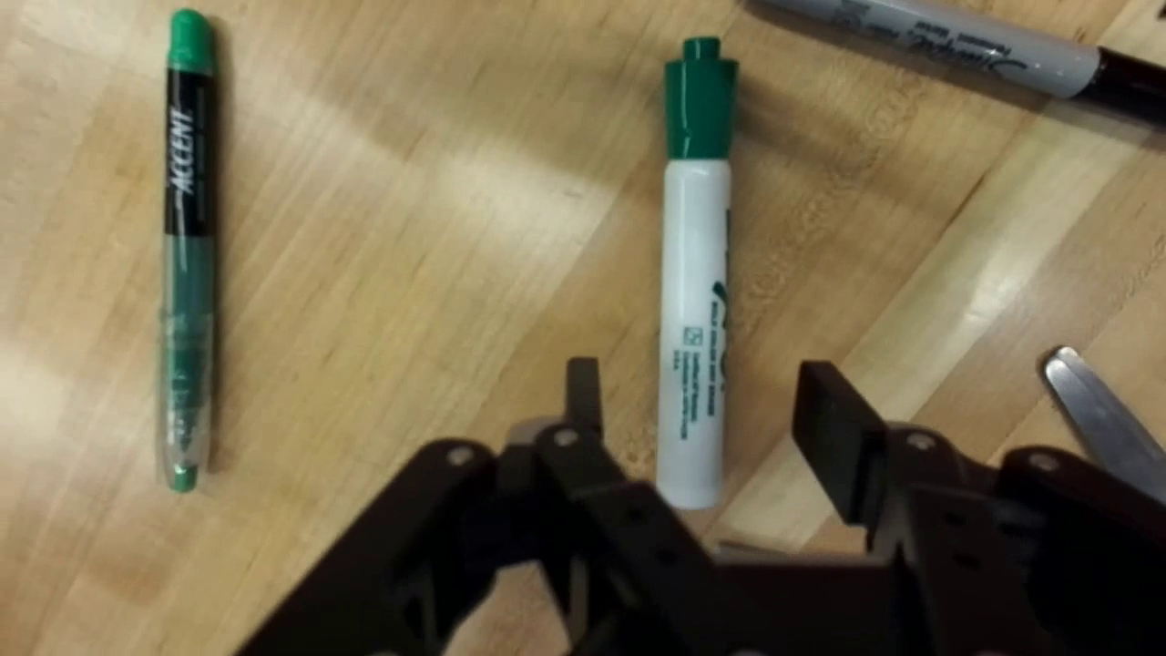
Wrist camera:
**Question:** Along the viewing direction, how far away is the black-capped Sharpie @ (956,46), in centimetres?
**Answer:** 16.4

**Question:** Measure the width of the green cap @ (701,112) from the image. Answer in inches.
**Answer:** 0.7

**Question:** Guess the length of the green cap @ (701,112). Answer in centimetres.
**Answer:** 2.8

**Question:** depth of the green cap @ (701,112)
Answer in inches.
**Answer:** 6.5

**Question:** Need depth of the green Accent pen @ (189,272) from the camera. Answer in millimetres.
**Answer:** 186

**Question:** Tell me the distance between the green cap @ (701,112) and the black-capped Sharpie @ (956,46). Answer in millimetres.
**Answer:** 65

